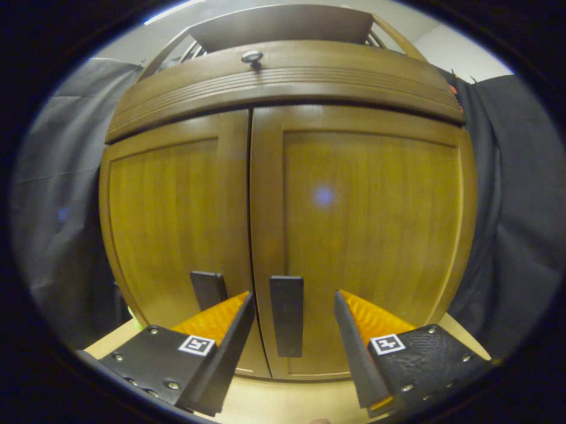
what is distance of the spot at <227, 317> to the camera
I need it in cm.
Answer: 9.7 cm
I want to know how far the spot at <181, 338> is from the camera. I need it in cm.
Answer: 6.2 cm
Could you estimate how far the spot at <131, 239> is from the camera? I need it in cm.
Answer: 20.1 cm
